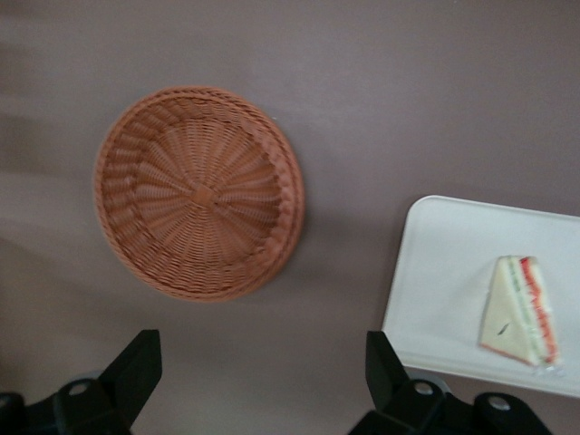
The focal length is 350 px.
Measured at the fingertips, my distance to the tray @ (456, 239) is 419 mm.
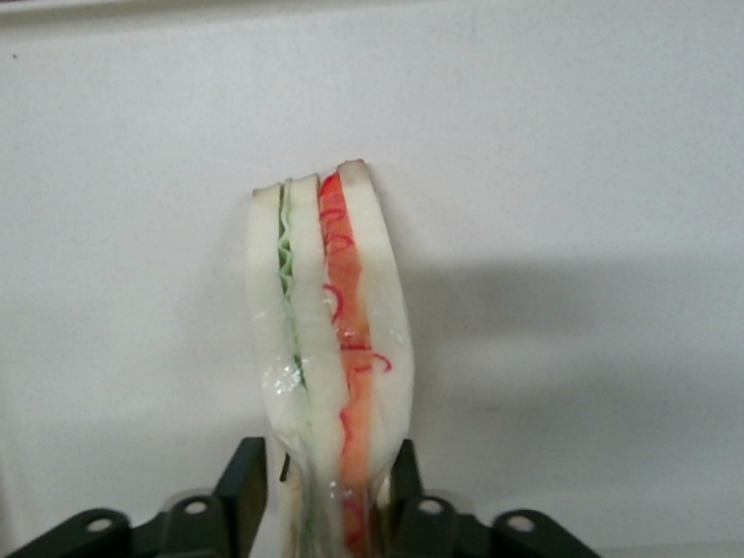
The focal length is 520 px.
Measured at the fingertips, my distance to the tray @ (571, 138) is 152 mm.
